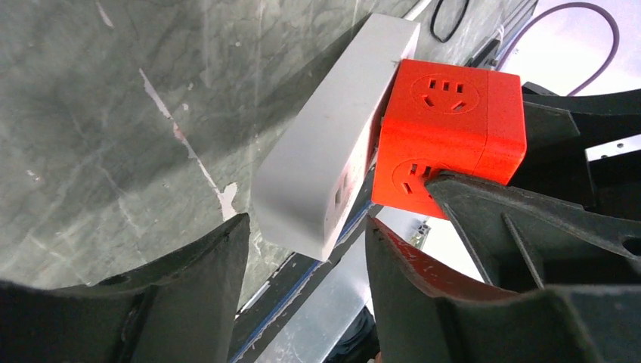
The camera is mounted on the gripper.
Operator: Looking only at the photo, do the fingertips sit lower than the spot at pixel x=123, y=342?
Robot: no
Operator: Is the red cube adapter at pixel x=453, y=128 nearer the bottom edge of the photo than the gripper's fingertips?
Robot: no
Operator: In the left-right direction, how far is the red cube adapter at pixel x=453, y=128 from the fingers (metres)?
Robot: right 0.062 metres
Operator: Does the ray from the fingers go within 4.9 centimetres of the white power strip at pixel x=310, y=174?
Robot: yes
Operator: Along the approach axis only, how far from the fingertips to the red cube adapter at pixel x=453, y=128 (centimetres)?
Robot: 2.5 centimetres
